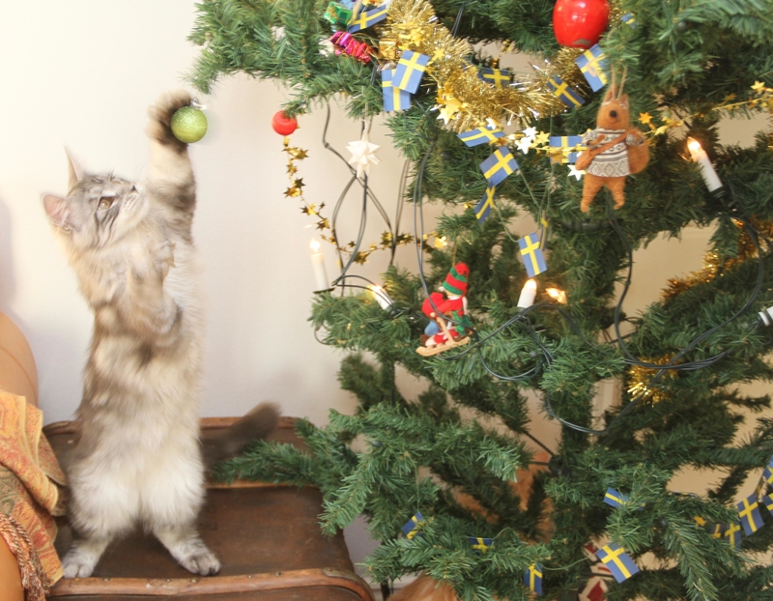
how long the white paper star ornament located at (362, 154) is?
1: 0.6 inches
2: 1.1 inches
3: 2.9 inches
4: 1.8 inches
4
